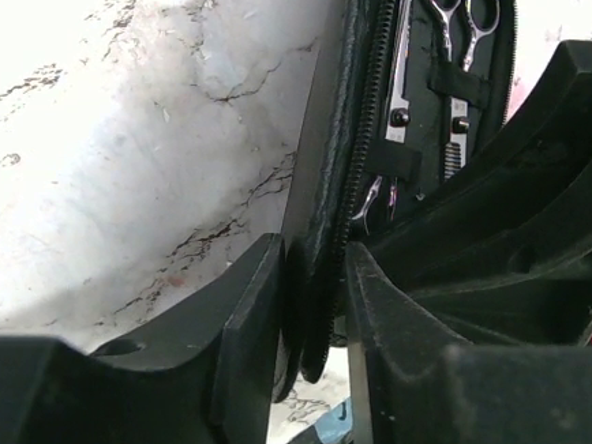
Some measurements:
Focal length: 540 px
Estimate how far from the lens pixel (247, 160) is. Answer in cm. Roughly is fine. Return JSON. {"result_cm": 21}
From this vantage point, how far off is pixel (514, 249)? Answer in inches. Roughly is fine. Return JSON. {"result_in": 6}
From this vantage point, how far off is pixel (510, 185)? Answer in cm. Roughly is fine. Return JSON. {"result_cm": 17}
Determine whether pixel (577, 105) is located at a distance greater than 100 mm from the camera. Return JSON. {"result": true}
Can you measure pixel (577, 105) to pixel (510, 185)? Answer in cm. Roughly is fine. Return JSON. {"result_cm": 3}
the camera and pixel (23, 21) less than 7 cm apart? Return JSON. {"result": false}
